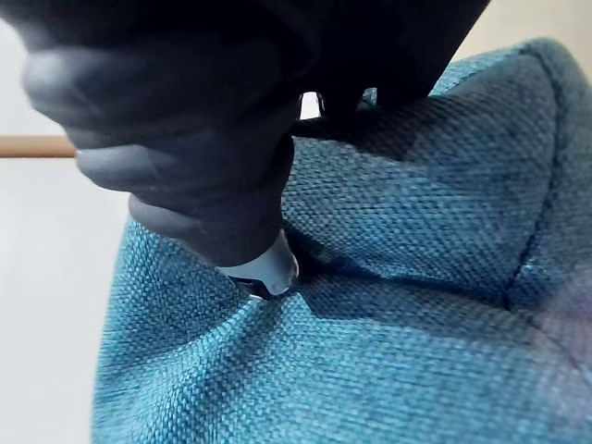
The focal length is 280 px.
- spatial distance the surface at (482, 151) to the surface at (239, 165): 92 mm.
- the surface at (559, 183) z distance from camera: 107 mm.
- distance camera to the surface at (577, 402): 96 mm.
- the surface at (573, 136) distance from viewpoint: 103 mm.
